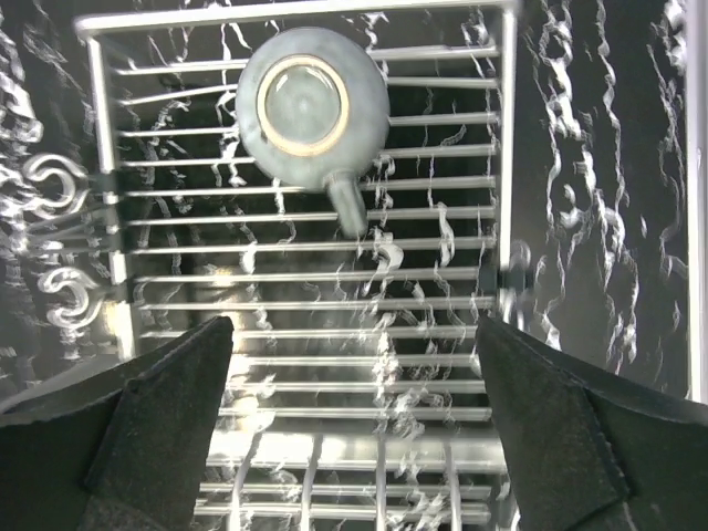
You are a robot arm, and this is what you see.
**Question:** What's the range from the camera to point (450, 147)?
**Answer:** Approx. 37 centimetres

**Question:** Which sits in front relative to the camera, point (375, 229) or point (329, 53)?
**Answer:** Point (329, 53)

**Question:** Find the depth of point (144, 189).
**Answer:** Approx. 40 centimetres

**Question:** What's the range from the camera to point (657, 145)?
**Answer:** Approx. 36 centimetres

